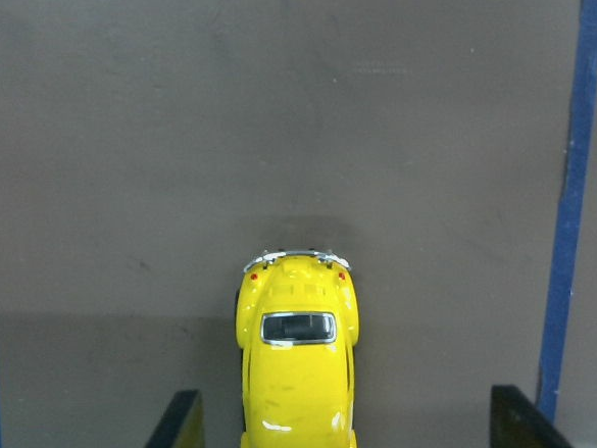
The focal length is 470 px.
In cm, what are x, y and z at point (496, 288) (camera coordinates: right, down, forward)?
(8.2, 2.7, 19.4)

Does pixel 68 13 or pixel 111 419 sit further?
pixel 111 419

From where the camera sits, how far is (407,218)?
0.623ft

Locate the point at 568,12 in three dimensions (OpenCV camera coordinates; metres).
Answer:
(0.105, -0.082, 0.179)

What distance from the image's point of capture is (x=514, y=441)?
0.416ft

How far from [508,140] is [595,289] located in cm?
7.4

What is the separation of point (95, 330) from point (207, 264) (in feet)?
0.177

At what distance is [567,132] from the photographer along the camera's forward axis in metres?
0.185

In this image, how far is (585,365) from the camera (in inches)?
7.84

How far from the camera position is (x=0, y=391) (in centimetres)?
20.0

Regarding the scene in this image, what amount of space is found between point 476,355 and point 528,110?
0.103 metres

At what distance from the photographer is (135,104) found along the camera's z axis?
18.4 cm

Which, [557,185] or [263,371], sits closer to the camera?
[263,371]

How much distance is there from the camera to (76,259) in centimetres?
19.2

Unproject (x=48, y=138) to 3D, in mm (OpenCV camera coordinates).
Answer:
(-97, -33, 185)

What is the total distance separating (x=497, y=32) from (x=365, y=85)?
55 millimetres

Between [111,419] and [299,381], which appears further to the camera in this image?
[111,419]

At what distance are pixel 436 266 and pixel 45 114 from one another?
0.165 meters

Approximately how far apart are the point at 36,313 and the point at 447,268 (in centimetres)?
16.9

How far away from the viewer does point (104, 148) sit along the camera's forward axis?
18.6 centimetres

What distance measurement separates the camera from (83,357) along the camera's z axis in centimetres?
19.8
